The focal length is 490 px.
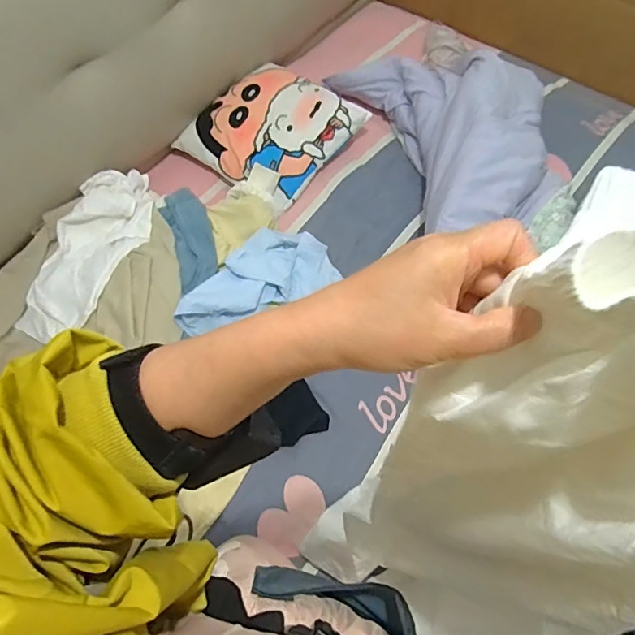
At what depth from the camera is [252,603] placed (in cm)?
42.4

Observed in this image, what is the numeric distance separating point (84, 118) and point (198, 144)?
28.0cm

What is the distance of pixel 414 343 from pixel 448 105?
3.867 ft

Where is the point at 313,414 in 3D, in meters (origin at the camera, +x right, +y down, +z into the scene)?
(-0.007, 0.193, 0.977)

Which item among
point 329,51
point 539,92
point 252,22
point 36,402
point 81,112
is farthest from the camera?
point 329,51

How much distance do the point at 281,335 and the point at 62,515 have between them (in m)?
0.142

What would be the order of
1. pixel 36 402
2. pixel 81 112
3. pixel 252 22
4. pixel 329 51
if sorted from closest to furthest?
pixel 36 402 → pixel 81 112 → pixel 252 22 → pixel 329 51

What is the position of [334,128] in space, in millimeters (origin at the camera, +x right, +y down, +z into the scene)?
(46, -493, 1282)

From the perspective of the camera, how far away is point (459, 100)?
1.189m

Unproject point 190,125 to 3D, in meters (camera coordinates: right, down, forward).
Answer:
(-0.339, -0.512, 1.309)

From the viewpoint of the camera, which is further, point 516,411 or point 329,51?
point 329,51

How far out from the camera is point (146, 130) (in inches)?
48.77

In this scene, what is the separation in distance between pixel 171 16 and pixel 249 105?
258 mm

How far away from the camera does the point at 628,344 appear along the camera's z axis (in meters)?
0.203

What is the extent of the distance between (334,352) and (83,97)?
1.105m

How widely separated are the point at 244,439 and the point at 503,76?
123.2 centimetres

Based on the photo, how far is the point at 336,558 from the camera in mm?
786

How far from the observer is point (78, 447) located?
0.241 m

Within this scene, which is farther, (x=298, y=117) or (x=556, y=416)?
(x=298, y=117)

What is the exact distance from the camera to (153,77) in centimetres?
118.2

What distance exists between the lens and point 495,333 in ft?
0.726

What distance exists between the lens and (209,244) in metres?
1.108

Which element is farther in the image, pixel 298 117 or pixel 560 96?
pixel 560 96
